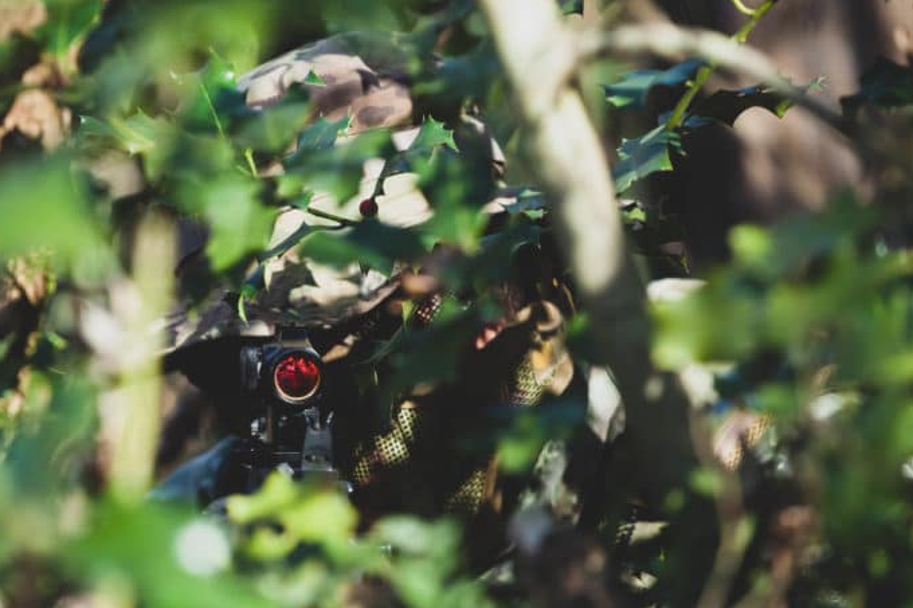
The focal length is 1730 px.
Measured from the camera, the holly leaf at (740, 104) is 84 cm away.
